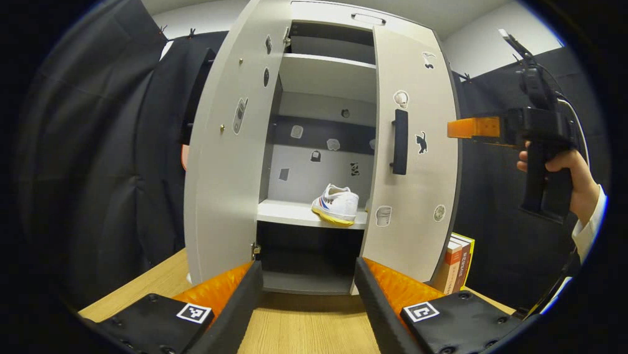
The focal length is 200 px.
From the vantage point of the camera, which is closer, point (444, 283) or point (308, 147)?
point (444, 283)

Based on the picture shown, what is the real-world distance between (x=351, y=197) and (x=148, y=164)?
0.86m

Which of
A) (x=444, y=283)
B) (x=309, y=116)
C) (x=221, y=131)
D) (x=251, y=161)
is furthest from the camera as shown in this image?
(x=309, y=116)

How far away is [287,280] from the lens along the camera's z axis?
1.444ft

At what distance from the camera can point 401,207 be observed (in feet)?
1.30

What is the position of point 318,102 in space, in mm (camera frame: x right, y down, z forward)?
(16, -309, 682)

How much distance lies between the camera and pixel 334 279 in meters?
0.47

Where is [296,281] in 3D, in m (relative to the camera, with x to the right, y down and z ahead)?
(-0.041, 0.301, 0.445)

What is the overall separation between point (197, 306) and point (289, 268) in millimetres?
498

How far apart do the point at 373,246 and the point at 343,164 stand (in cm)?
38.0

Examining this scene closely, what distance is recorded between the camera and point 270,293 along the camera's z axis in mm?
522

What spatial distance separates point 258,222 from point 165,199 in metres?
0.66

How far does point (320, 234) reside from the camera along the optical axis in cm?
68.9

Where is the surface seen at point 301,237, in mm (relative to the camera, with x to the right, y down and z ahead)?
(-43, 246, 686)

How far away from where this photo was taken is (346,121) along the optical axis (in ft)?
2.28

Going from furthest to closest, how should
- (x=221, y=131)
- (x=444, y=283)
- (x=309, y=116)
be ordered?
(x=309, y=116)
(x=444, y=283)
(x=221, y=131)

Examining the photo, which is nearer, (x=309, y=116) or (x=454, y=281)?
(x=454, y=281)

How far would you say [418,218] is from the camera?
0.40 meters

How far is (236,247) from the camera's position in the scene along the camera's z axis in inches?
10.75

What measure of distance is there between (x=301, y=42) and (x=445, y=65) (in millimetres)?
479

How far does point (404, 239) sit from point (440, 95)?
0.41 meters

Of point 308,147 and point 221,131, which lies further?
point 308,147

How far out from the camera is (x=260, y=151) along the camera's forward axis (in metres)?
0.38
